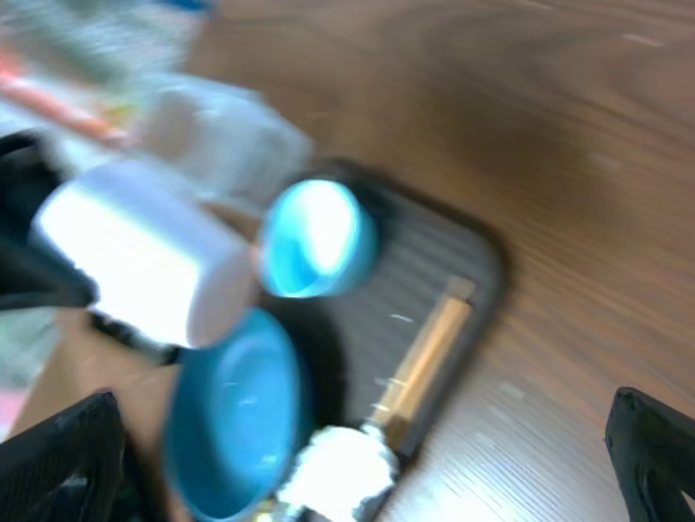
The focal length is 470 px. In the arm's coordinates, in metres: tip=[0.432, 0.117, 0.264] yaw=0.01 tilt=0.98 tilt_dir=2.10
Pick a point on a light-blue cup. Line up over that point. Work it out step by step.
Light-blue cup: at (317, 241)
Going straight down, the gripper lands at: (625, 441)
Gap right in the image ~ -0.267 m
Gap up in the image ~ 0.206 m
Image right, in the arm's axes = (cos(yaw), sin(yaw)) = (cos(0.01), sin(0.01)) = (1.000, 0.010)
Image up, in the arm's axes = (-sin(yaw), cos(yaw)) = (-0.010, 1.000)
Move = gap right * image right + gap up * image up = -0.267 * (1.000, 0.010) + 0.206 * (-0.010, 1.000) = (-0.269, 0.203) m
New position = tip + move = (0.432, 0.117) + (-0.269, 0.203) = (0.163, 0.320) m
Length of the move = sqrt((-0.269)**2 + 0.203**2) = 0.337 m
Lined up before moving (within 0.02 m)? 0.337 >= 0.02, so no
